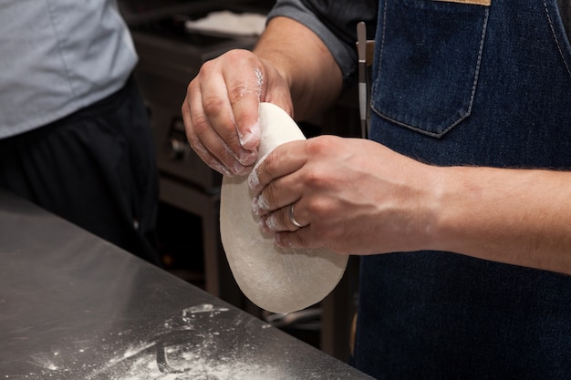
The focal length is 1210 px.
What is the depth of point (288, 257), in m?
0.952
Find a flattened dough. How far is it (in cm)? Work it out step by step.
Position in the image: (260, 251)
Endpoints: (260, 105), (287, 311)
Apparent size = √((287 − 260)² + (311 − 105)²) = 208 px
True size ≈ 16.5 cm
Depth = focal length × true size / apparent size = 1210 × 16.5 / 208 = 96.0 cm
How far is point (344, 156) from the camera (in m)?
0.830
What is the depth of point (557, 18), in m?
0.873
